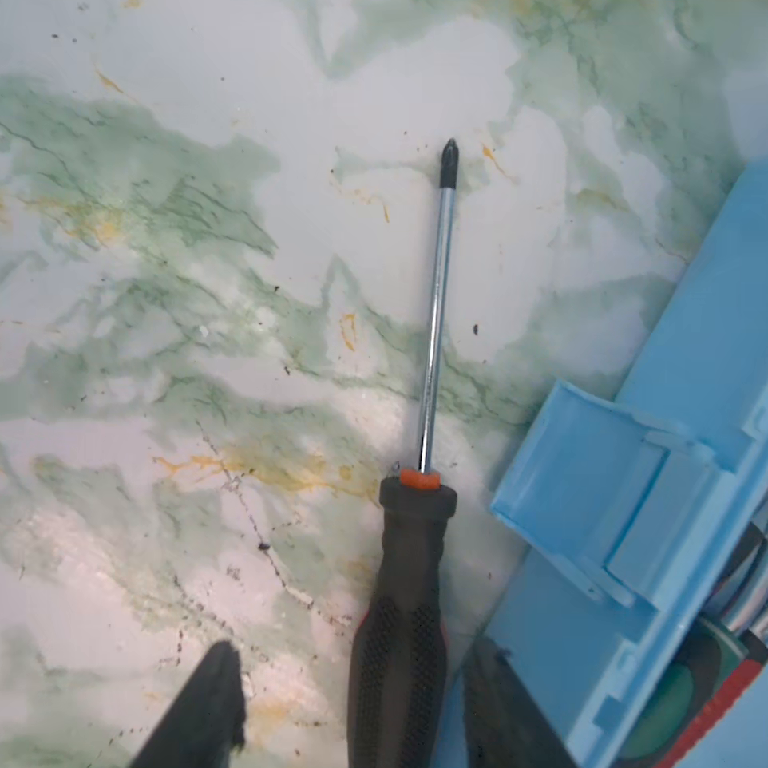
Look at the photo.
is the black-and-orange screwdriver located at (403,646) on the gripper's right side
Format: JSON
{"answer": true}

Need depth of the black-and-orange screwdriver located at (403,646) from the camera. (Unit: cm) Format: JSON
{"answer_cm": 15.8}

